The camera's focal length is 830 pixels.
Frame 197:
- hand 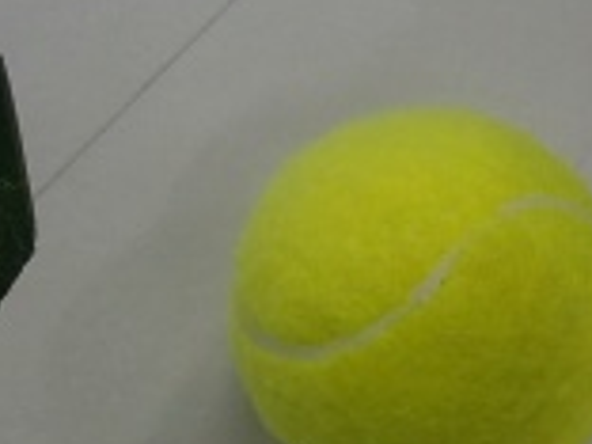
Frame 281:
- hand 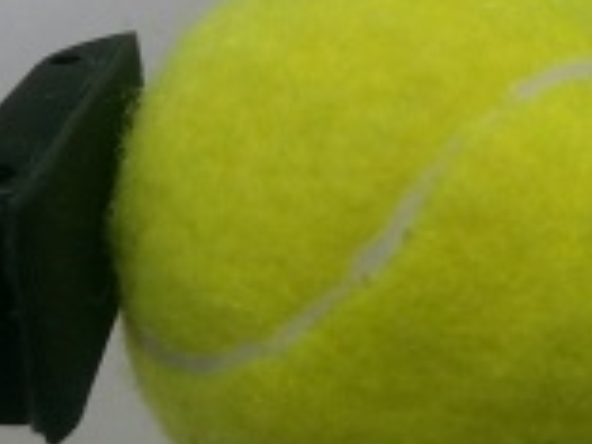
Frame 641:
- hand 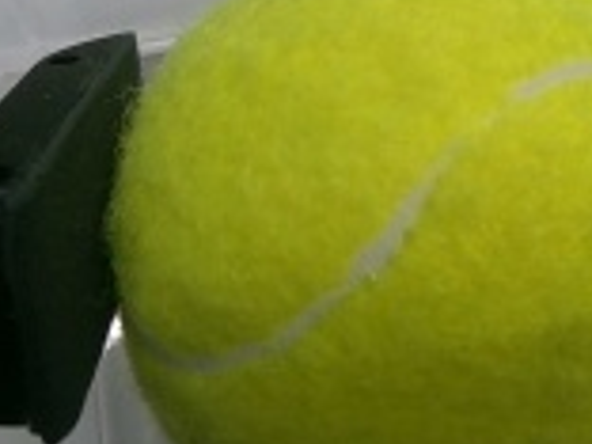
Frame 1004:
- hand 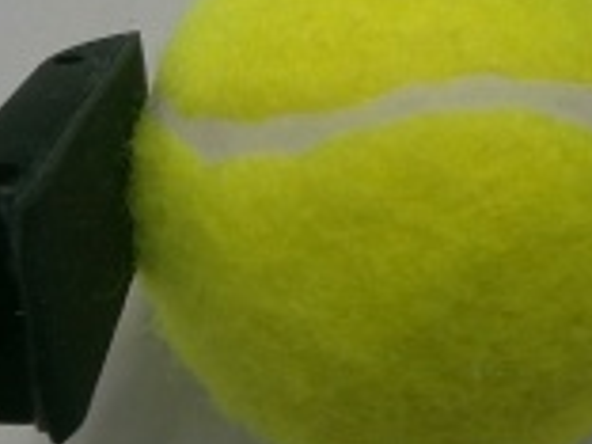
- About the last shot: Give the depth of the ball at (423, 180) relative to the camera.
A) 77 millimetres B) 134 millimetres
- A) 77 millimetres
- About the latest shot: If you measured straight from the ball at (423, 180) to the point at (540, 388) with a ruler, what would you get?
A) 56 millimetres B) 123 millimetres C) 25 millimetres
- C) 25 millimetres
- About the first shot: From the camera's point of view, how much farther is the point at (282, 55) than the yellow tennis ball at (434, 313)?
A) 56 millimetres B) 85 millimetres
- B) 85 millimetres
